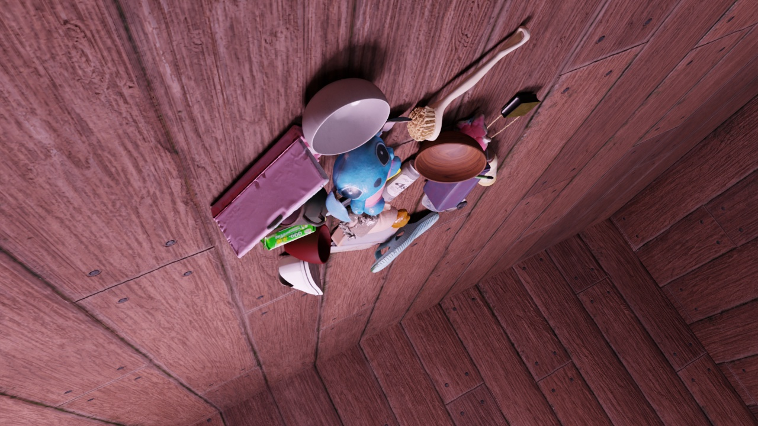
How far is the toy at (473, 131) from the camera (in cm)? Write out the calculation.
Opposite edges: (472, 117), (484, 150)
True size across the view ≈ 7.4 cm
Size in pixels = √((484 - 472)² + (150 - 117)²) = 35 px
Focal length ≈ 540 px
Depth = focal length · true size / size in pixels = 540 · 7.4 / 35 = 114.2 cm
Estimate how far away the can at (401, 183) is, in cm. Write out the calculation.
Opposite edges: (382, 196), (414, 168)
True size across the view ≈ 9.4 cm
Size in pixels = √((414 - 382)² + (196 - 168)²) = 43 px
Depth = focal length · true size / size in pixels = 540 · 9.4 / 43 = 118.0 cm
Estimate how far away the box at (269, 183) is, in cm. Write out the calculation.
Opposite edges: (224, 236), (313, 153)
True size across the view ≈ 20.1 cm
Size in pixels = √((313 - 224)² + (236 - 153)²) = 122 px
Depth = focal length · true size / size in pixels = 540 · 20.1 / 122 = 89.0 cm
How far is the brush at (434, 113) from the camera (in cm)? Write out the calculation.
Opposite edges: (523, 26), (416, 141)
True size across the view ≈ 27.9 cm
Size in pixels = √((523 - 416)² + (141 - 26)²) = 157 px
Depth = focal length · true size / size in pixels = 540 · 27.9 / 157 = 96.0 cm
